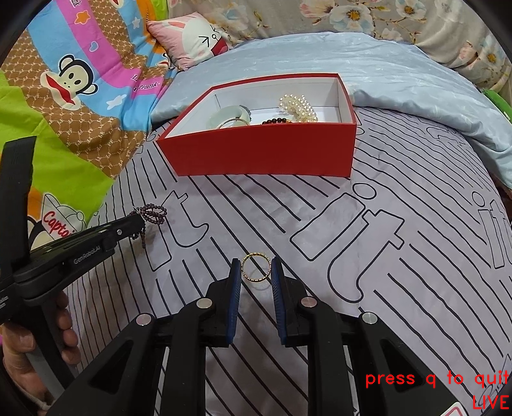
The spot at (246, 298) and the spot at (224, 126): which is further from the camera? The spot at (224, 126).
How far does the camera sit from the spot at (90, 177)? 32.5 cm.
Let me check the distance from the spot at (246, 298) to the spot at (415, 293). 14.4 cm.
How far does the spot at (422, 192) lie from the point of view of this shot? 16.2 cm.
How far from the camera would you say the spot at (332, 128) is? 15.7 cm.
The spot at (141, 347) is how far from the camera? 4.8 cm.
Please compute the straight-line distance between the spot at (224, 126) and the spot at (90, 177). 31.9 cm.
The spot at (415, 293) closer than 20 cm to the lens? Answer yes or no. Yes.
